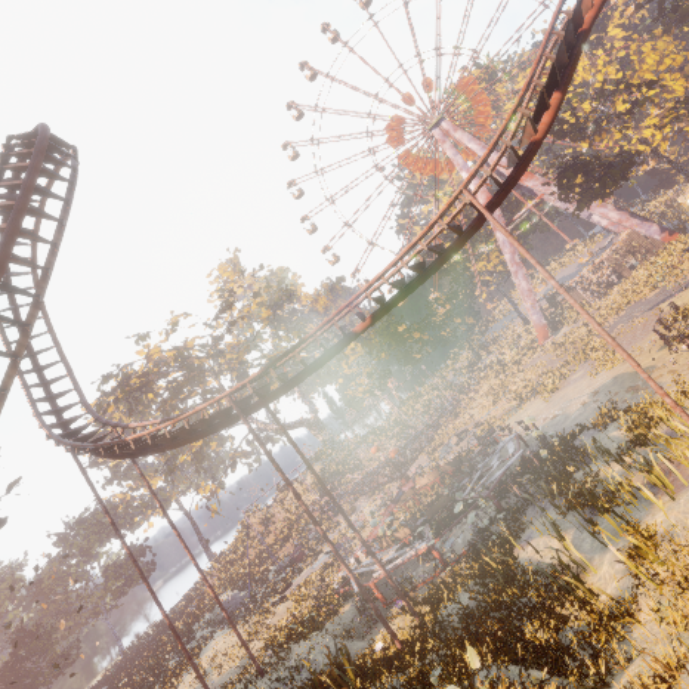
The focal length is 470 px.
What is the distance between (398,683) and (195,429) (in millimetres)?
10404

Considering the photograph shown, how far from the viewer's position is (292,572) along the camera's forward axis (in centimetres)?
3859

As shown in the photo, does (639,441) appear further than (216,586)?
No

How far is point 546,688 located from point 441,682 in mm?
2503

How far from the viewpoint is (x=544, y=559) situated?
15.3m

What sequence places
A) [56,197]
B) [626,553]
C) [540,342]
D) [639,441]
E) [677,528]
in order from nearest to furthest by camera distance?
[677,528], [626,553], [56,197], [639,441], [540,342]

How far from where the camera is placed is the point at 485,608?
50.4 ft

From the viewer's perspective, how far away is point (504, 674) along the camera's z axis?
10.1m

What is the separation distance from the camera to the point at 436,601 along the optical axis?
17540 millimetres

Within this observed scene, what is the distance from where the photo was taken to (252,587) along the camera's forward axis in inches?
1745

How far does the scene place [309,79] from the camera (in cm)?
6182

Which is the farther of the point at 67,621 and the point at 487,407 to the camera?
the point at 67,621

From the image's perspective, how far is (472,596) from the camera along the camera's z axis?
643 inches

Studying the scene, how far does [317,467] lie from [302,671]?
125ft

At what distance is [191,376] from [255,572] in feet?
68.1

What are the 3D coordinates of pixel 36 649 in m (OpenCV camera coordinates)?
(-29.23, 28.43, 45.02)

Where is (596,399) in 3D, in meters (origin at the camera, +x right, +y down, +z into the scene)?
(12.03, 2.48, 24.58)

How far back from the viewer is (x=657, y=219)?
216 ft

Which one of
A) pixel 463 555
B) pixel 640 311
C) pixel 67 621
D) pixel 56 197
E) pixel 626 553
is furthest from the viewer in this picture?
pixel 67 621

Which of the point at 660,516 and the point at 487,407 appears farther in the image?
the point at 487,407

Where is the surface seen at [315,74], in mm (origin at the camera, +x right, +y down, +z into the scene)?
(-4150, -37487, 61831)

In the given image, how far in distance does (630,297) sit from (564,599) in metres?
35.6

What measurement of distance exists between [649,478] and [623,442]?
4712 mm
